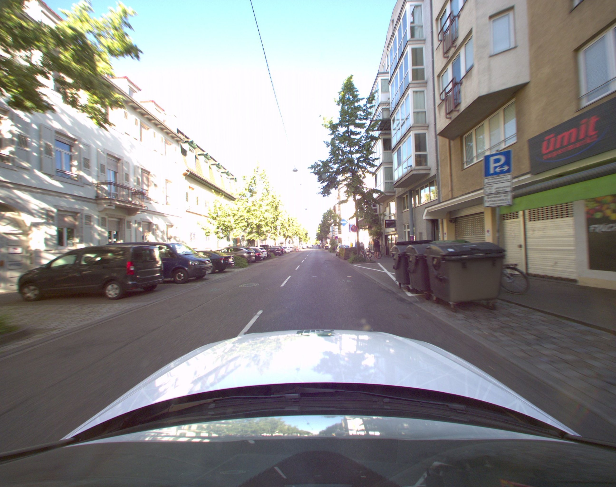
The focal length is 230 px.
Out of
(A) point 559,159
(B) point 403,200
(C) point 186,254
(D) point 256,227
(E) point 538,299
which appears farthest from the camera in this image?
(D) point 256,227

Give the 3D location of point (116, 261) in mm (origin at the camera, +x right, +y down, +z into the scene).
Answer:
(-6461, 639, 7620)

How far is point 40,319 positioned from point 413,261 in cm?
928

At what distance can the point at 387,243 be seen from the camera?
2485cm

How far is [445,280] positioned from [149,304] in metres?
7.94

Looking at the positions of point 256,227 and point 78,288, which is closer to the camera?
point 78,288

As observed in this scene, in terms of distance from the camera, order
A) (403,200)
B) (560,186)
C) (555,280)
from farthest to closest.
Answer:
(403,200)
(555,280)
(560,186)

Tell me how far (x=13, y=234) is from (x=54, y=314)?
7.22m

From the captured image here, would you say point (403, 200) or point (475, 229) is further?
point (403, 200)

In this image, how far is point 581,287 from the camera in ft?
20.4

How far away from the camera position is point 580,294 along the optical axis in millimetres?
5474

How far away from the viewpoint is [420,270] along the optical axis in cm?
595

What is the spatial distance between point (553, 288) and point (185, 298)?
10472 mm

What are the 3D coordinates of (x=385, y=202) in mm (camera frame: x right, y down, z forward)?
(7637, -4140, 24076)

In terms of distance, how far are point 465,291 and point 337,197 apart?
206ft

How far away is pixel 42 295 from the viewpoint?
25.4 feet

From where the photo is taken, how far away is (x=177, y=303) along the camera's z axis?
6745mm

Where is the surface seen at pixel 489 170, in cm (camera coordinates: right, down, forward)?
(476, -190, 621)

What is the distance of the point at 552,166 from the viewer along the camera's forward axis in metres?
5.91

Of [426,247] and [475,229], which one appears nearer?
[426,247]

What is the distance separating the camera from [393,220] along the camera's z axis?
68.9ft

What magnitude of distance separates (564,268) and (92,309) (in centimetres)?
1400

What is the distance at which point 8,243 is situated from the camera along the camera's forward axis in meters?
9.45
